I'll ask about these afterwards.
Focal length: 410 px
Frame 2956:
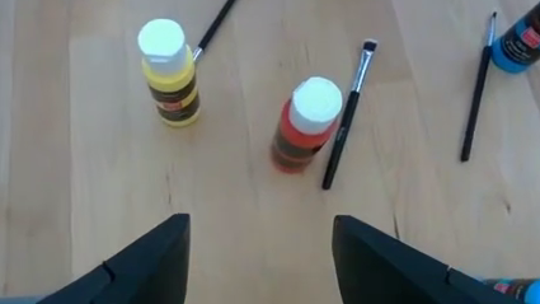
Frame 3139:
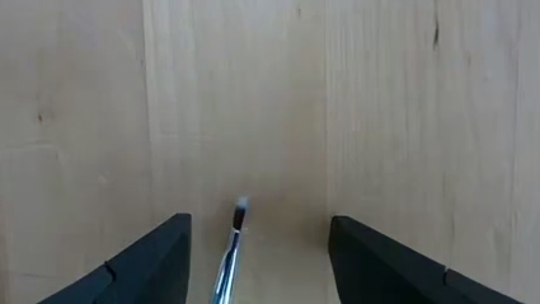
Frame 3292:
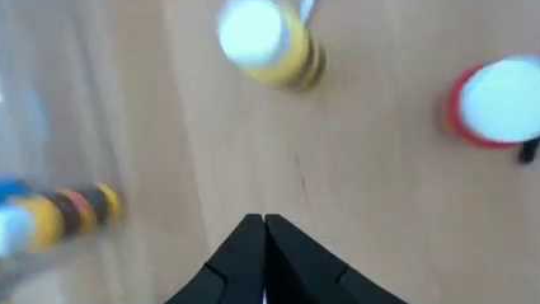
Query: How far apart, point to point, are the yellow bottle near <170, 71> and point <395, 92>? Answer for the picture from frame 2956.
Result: They're about 19.3cm apart.
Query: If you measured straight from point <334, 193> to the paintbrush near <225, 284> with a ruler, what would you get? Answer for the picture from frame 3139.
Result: They're about 3.9cm apart.
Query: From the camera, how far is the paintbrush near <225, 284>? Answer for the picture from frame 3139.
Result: I'd estimate 11.3cm.
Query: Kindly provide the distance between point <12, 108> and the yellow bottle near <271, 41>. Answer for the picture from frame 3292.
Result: Close to 28.4cm.
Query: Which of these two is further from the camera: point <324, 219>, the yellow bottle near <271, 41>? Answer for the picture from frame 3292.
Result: Point <324, 219> is more distant.
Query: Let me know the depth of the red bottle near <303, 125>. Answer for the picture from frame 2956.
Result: Around 23.4cm.
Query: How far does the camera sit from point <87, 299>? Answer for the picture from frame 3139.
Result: That's 5.8cm.
